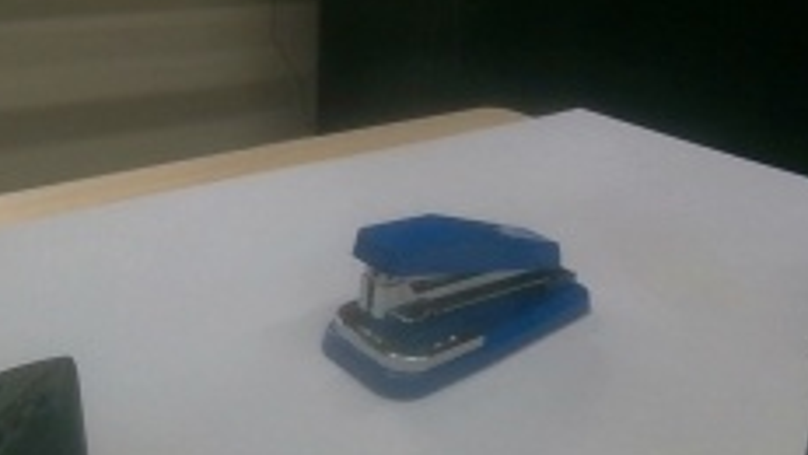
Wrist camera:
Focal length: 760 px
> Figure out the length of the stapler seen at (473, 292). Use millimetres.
110 mm
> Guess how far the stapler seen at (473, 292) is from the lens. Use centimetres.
33.1 cm
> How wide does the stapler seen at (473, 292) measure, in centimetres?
6.8 cm
